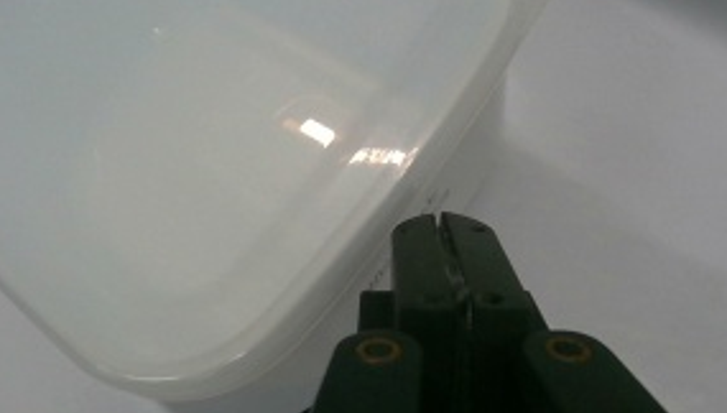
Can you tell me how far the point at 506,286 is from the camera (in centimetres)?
8.4

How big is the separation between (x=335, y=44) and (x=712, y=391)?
14.4 cm

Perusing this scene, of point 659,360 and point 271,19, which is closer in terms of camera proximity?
point 659,360

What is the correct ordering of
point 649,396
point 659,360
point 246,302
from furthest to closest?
point 246,302, point 659,360, point 649,396

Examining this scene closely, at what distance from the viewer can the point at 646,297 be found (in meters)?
0.14

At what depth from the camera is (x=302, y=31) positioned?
18.5cm

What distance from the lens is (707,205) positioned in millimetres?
140

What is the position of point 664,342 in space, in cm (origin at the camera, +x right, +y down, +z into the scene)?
(7.4, 3.4, 13.1)

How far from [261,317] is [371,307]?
6.9 cm

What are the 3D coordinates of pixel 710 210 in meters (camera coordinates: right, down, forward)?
(0.090, 0.001, 0.139)

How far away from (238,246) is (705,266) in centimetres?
12.7

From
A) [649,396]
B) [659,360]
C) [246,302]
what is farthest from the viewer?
[246,302]

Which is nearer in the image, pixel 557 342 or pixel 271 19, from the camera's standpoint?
pixel 557 342

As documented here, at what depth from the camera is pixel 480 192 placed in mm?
155

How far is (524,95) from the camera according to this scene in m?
0.16

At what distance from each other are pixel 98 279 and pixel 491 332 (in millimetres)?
138

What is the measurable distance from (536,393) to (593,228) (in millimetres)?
90

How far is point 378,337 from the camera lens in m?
0.08

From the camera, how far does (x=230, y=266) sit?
164mm

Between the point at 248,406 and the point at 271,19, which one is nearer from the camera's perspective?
the point at 248,406

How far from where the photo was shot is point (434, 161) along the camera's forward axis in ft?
0.52

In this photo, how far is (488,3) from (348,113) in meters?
0.06

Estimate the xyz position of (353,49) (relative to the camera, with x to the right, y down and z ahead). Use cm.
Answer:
(-0.3, -5.0, 17.9)
